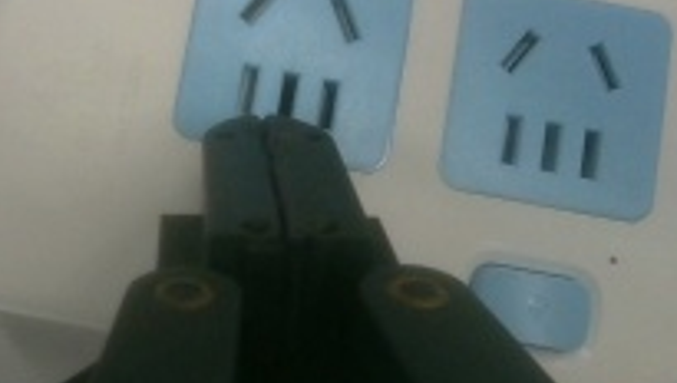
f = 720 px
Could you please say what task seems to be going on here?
The gripper seems to be reaching toward or working at a power outlet.
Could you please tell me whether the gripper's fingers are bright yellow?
No, the gripper's fingers are dark, close to black.
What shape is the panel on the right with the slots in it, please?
A square with rounded corners.
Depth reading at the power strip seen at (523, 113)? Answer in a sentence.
In this image, the depth of the power strip seen at (523, 113) is roughly 4.8 inches.
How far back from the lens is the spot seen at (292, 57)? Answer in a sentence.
Along the camera's viewing axis, the spot seen at (292, 57) is 4.5 inches out.
